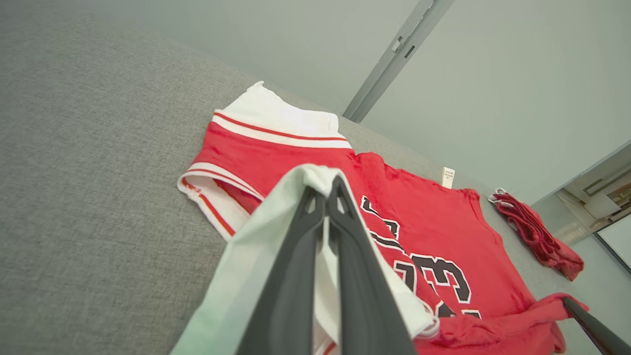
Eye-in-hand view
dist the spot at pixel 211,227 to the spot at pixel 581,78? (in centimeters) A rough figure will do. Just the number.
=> 111
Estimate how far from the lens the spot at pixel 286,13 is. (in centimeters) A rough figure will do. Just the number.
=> 55
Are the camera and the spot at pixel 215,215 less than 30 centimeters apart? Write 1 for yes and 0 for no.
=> 1
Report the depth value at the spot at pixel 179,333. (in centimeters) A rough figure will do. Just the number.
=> 12
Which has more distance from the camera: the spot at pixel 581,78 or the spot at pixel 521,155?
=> spot at pixel 521,155
